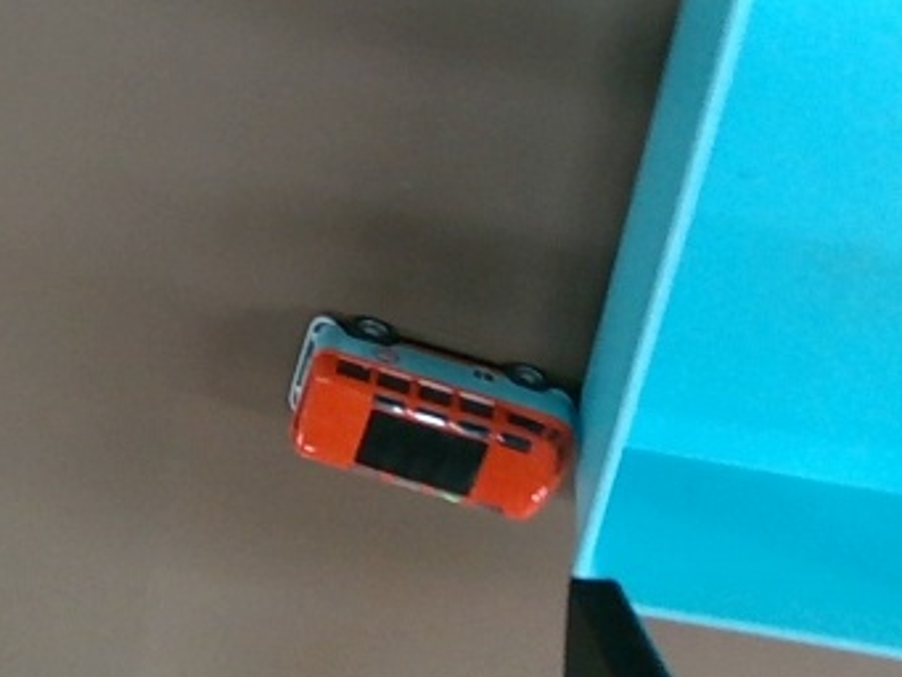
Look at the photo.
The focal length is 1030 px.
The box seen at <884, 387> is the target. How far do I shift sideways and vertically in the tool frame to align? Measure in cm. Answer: Move the gripper 25.0 cm to the right and 4.1 cm down.
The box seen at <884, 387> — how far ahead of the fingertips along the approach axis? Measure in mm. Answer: 275 mm in the pointing direction.
